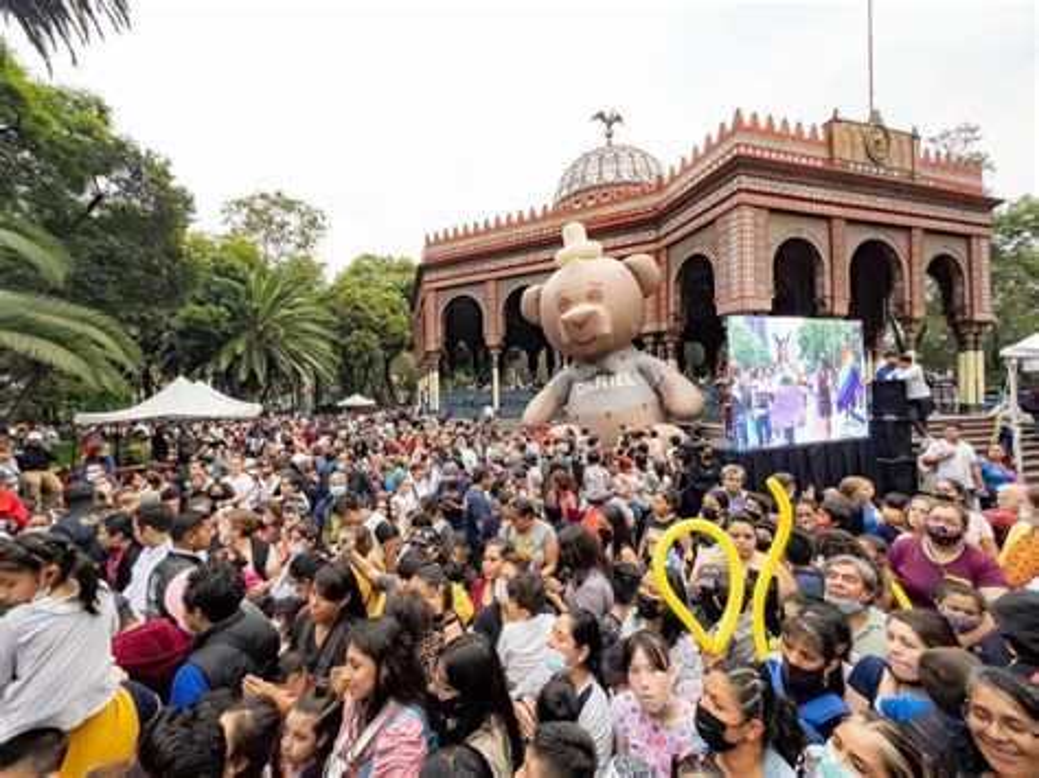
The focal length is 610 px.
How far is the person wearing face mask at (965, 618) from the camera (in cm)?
256.6
